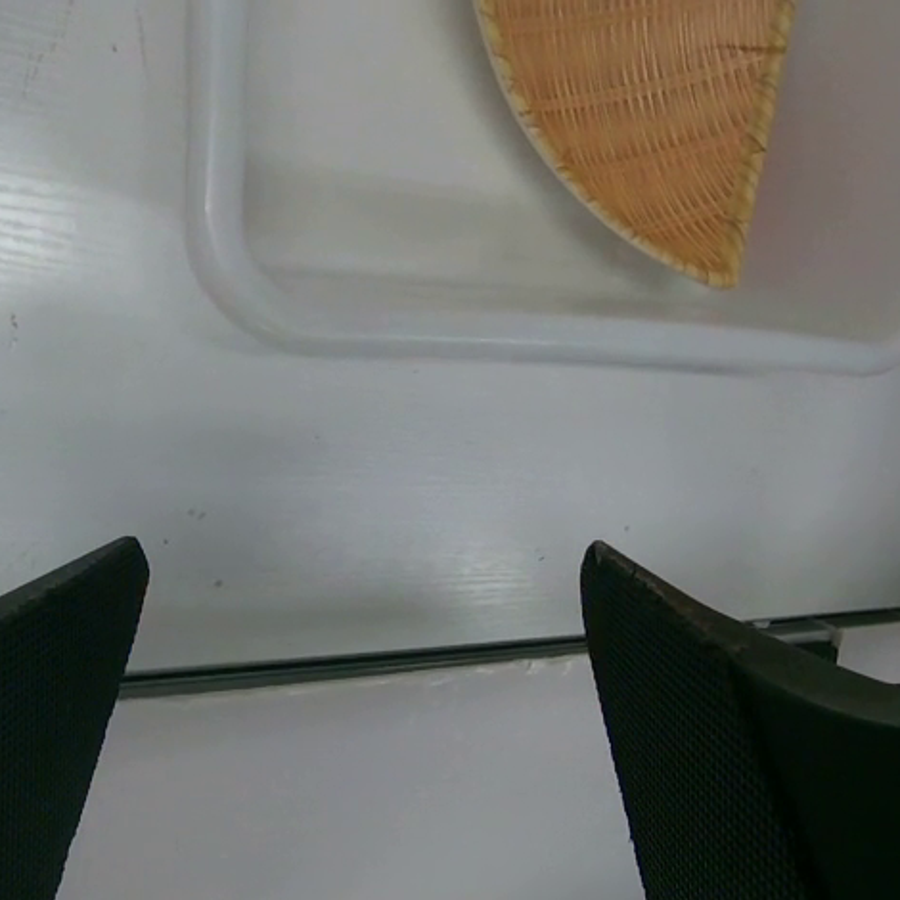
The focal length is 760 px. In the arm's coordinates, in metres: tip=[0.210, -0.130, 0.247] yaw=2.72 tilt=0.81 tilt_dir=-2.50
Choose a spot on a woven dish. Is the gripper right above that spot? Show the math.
Woven dish: pixel (642, 96)
Going straight down, the gripper lands at: (151, 412)
Offset right in the picture ≈ 0.268 m
Offset up in the picture ≈ 0.167 m
Picture right, in the arm's axes = (cos(yaw), sin(yaw)) = (cos(2.72), sin(2.72)) = (-0.912, 0.409)
Picture up, in the arm's axes = (-sin(yaw), cos(yaw)) = (-0.409, -0.912)
Move = offset right × picture right + offset up × picture up = 0.268 × (-0.912, 0.409) + 0.167 × (-0.409, -0.912) = (-0.313, -0.043) m
Target = tip + move = (0.210, -0.130) + (-0.313, -0.043) = (-0.103, -0.173) m
Length of the move = √((-0.313)² + (-0.043)²) = 0.316 m
Lined up (within 0.02 m)? 0.316 ≥ 0.02, so no
